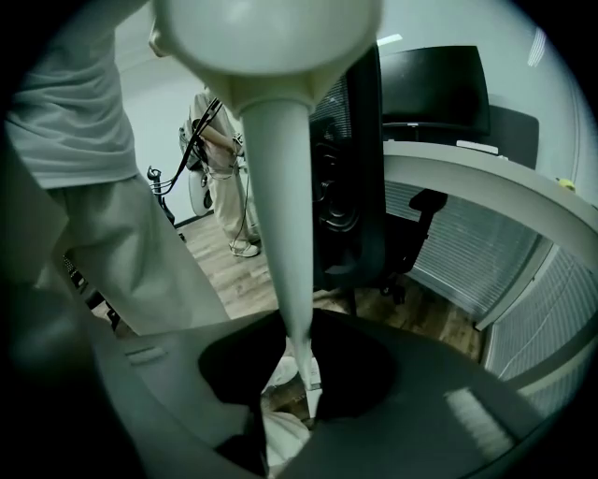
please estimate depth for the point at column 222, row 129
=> 76.4 cm
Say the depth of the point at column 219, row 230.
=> 181.1 cm
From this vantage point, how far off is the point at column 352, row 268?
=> 38.0 cm
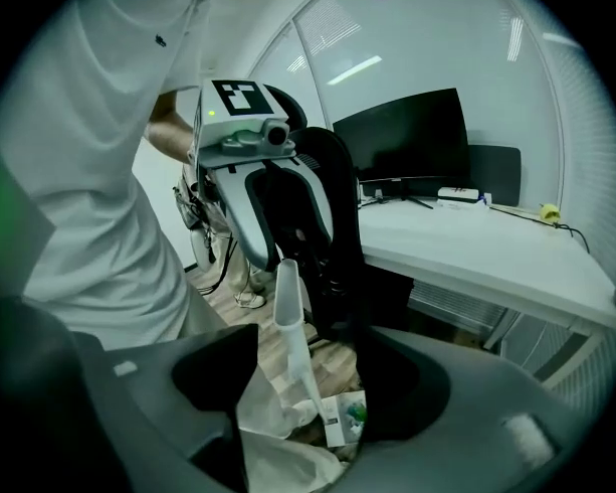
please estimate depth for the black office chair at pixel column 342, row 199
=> 25.7 cm
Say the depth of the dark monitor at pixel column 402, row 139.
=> 50.9 cm
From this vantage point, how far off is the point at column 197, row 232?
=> 101.3 cm
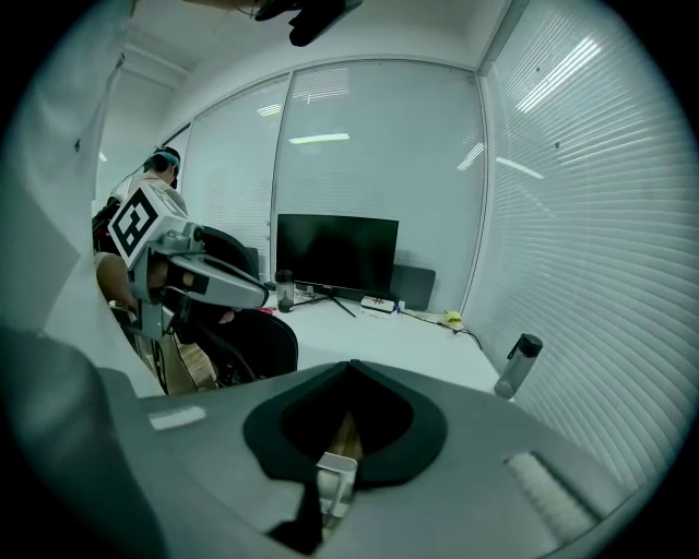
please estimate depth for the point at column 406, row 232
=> 84.7 cm
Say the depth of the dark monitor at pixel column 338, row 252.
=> 77.8 cm
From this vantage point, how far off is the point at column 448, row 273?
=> 84.8 cm
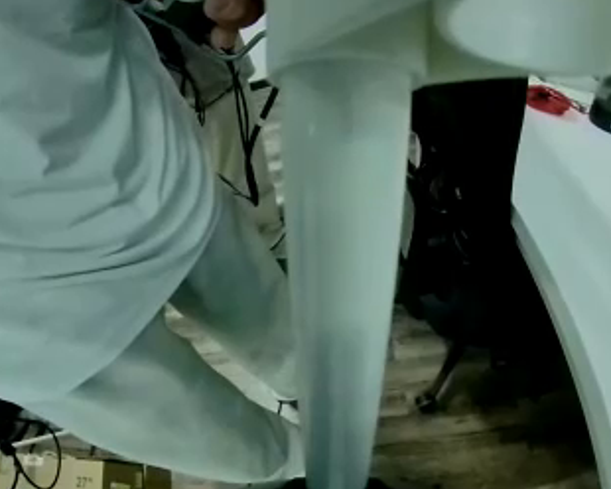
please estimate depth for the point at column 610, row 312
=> 20.6 cm
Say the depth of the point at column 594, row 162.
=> 36.2 cm
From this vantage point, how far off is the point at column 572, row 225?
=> 28.7 cm
